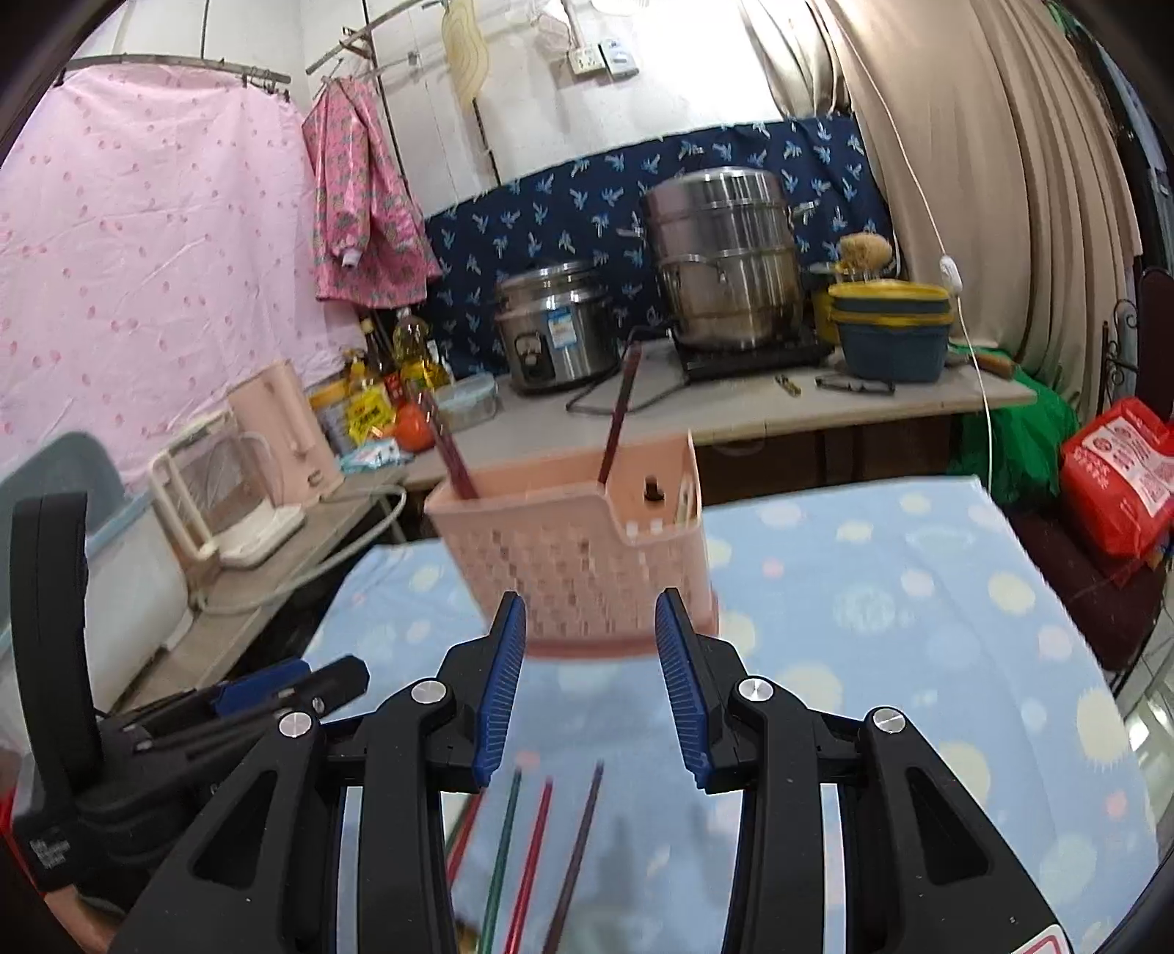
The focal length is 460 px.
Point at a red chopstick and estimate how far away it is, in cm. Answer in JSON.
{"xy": [548, 789], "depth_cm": 23.9}
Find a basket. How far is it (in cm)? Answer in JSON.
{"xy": [588, 555], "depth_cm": 28.6}
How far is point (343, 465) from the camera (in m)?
0.76
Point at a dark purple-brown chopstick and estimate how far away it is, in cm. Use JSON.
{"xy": [593, 796], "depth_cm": 22.9}
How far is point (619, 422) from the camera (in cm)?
30.1
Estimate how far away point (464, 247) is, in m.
1.04
